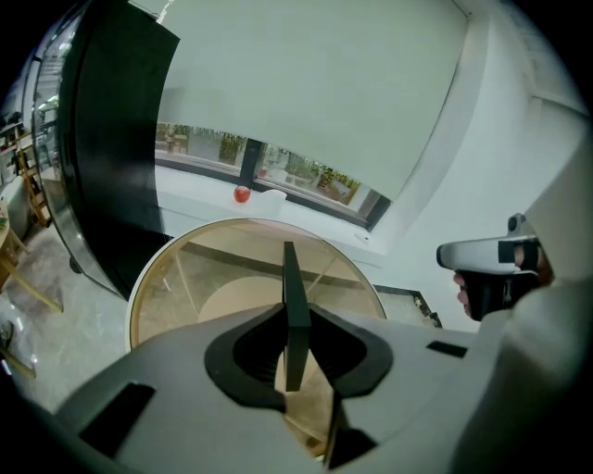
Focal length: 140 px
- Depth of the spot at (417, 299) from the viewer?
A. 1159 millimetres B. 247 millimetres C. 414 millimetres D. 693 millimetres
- A
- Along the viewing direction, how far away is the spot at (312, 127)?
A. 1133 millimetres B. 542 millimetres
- B
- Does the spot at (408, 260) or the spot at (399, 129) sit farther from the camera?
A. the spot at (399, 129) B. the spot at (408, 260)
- B
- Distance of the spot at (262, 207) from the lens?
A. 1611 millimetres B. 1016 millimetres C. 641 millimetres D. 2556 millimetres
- C
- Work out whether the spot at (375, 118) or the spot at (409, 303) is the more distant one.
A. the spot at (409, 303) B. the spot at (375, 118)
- A
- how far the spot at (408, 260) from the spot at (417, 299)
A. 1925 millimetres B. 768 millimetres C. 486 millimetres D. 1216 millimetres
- B
